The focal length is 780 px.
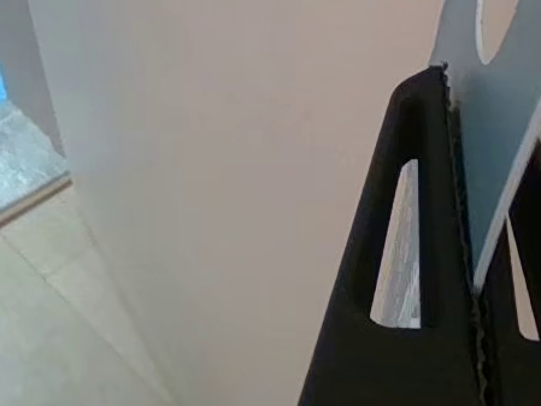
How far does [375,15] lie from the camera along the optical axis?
0.282 metres

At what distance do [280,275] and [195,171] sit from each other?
0.125m

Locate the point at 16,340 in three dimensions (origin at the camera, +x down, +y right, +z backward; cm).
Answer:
(19.4, -35.7, -118.8)

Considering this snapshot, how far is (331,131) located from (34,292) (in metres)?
0.976

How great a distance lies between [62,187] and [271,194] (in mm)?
971

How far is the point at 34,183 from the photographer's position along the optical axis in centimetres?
136.6

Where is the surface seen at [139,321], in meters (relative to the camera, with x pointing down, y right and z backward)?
(0.166, -0.181, -1.153)

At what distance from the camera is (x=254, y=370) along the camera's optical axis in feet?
2.156

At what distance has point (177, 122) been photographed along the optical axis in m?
0.580

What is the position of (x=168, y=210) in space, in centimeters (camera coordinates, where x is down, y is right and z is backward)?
(0.6, -9.0, -72.3)

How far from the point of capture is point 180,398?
3.489ft

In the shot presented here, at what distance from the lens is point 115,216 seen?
1014 millimetres

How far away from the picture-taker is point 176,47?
0.517 m

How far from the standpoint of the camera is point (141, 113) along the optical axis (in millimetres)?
673

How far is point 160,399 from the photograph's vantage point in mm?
1121
